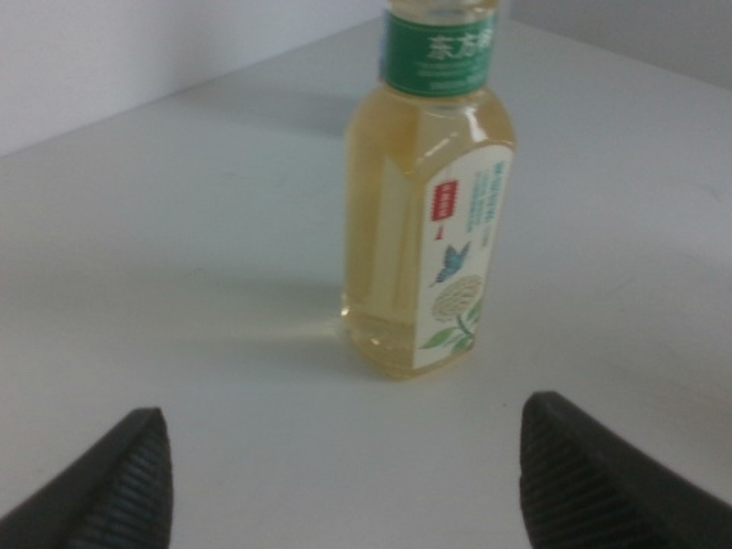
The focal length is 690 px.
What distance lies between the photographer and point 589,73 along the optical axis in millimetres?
601

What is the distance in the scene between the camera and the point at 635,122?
53.9 centimetres

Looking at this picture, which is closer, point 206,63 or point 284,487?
point 284,487

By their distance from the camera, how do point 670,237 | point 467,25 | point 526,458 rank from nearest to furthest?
point 526,458 < point 467,25 < point 670,237

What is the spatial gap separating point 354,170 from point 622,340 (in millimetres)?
176

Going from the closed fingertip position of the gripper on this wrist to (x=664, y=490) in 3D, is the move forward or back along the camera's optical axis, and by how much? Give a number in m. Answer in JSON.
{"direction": "back", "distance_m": 0.034}

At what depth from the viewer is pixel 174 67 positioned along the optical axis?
571mm

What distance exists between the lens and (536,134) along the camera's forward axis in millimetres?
523

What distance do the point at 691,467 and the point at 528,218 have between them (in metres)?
0.185

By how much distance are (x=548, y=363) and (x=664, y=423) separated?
58 mm

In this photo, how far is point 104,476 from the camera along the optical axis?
0.089m

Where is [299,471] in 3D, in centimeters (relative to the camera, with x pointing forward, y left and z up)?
(30.1, 2.9, -8.6)

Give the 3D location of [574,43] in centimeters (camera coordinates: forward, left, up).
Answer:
(65.1, -19.2, 21.4)

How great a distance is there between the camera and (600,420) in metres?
0.327

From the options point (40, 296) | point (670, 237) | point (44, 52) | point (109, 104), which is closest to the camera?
point (40, 296)

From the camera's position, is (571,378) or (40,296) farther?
(40,296)

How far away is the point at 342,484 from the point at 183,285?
0.159m

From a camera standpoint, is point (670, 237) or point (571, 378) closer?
point (571, 378)

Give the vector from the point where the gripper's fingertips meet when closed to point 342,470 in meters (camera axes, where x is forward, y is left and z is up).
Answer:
(0.183, 0.009, -0.057)

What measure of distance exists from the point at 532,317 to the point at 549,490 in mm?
278

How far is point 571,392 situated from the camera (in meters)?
0.338

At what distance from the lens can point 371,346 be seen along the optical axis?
0.343m

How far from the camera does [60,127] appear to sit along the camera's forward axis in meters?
0.526

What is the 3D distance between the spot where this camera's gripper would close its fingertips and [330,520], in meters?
0.180

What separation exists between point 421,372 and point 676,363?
12.8 cm

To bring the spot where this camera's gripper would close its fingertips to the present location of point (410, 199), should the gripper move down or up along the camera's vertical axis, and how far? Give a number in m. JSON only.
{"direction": "up", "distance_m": 0.058}

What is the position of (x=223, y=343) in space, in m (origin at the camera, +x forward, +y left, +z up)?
(0.358, 0.075, -0.036)
